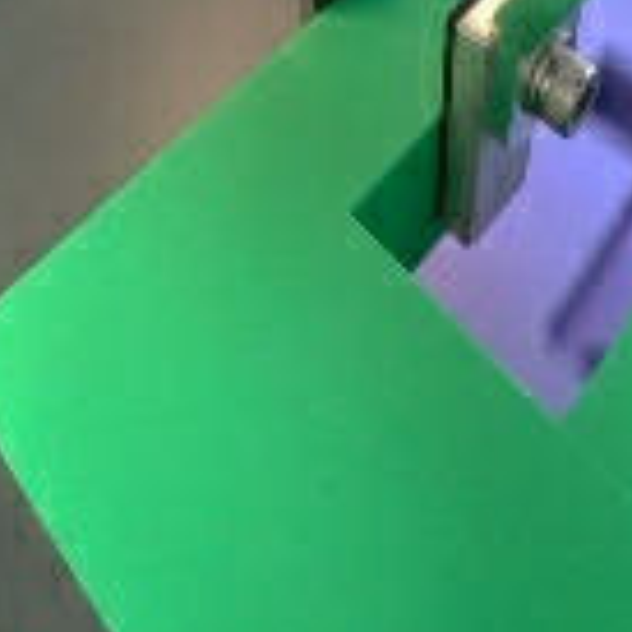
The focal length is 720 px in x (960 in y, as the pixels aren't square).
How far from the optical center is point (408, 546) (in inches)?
3.69

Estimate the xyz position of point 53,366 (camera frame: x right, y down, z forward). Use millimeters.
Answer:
(-39, 6, 110)

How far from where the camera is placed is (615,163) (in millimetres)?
233

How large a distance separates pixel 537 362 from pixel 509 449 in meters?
0.104

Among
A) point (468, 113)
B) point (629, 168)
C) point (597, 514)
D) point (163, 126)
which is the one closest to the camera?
point (597, 514)

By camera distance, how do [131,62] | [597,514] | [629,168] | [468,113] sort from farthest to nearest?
1. [131,62]
2. [629,168]
3. [468,113]
4. [597,514]

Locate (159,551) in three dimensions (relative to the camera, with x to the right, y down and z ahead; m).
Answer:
(-0.021, 0.023, 0.098)

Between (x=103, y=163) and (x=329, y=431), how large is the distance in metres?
0.239

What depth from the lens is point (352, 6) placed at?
13.7cm

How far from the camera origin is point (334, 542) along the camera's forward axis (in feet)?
0.313

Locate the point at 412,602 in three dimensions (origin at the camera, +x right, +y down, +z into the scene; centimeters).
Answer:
(1.2, 2.7, 9.1)

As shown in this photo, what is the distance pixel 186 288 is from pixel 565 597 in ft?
0.211

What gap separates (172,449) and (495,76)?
0.211ft

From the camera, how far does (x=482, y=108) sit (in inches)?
4.51

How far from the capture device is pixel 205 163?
125 mm

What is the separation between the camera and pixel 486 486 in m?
0.096

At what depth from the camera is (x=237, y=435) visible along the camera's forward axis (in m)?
0.103

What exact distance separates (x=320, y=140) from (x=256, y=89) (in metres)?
0.017

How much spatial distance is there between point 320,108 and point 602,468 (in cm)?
6.5

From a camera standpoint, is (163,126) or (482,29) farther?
(163,126)

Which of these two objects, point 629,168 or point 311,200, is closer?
point 311,200

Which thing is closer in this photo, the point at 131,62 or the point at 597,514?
the point at 597,514

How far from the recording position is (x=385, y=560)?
0.093 meters
